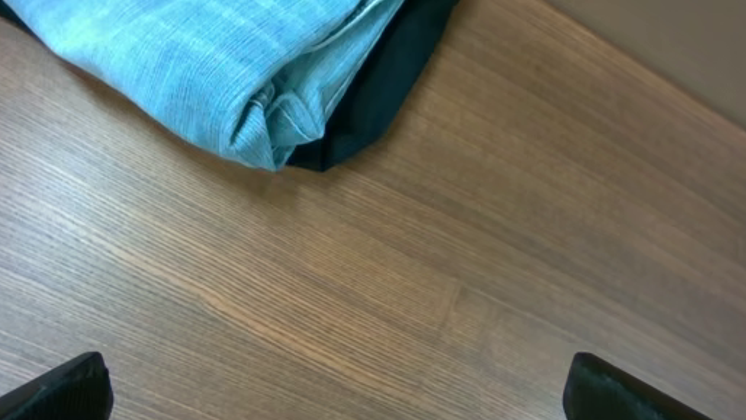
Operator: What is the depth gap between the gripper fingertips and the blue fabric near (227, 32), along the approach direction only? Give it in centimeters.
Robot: Roughly 19.3 cm.
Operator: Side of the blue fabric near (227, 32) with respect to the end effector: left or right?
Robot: Left, that's it.
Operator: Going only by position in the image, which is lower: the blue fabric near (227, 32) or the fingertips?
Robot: The fingertips are lower in the image.
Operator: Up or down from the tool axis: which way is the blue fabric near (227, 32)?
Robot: You'd move up.
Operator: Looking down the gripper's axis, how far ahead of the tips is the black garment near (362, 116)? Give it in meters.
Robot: Around 0.257 m forward.
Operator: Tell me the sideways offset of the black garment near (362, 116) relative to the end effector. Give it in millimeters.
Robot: Estimate: 15 mm to the right.
